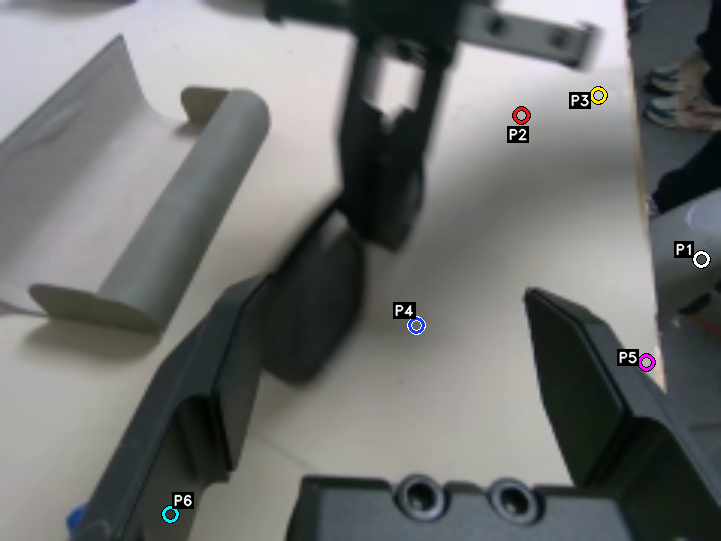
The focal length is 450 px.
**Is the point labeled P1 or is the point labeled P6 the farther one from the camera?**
The point labeled P1

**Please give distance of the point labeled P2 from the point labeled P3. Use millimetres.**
62 mm

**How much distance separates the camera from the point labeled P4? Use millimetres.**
203 mm

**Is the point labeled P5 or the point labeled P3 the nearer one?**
The point labeled P5

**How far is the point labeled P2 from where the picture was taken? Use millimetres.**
294 mm

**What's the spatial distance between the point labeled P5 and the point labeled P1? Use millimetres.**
401 mm

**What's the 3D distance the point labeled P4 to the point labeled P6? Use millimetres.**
143 mm

